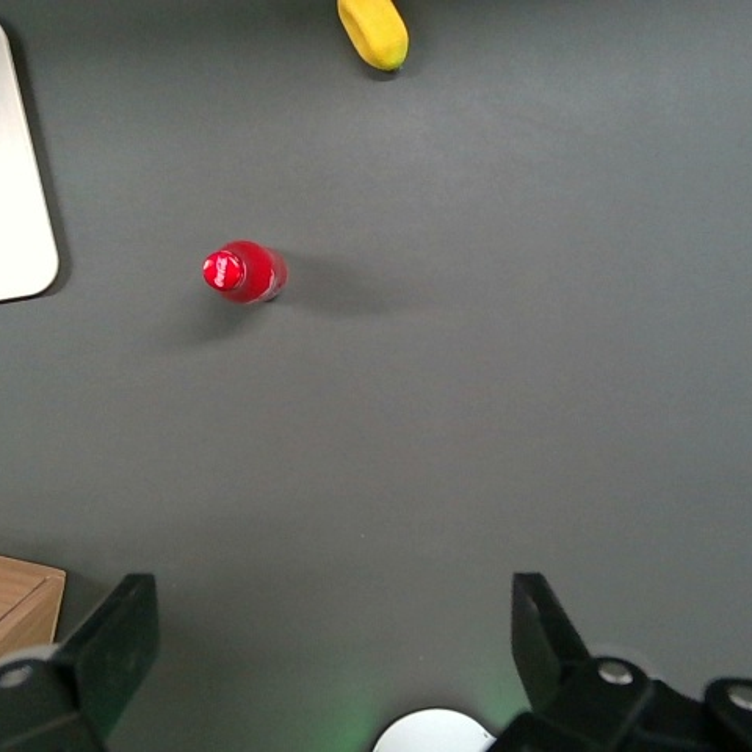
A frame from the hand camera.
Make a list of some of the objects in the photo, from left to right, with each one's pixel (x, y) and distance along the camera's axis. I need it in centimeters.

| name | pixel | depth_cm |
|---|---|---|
| red bottle | [243, 271] | 44.4 |
| yellow banana | [376, 30] | 53.6 |

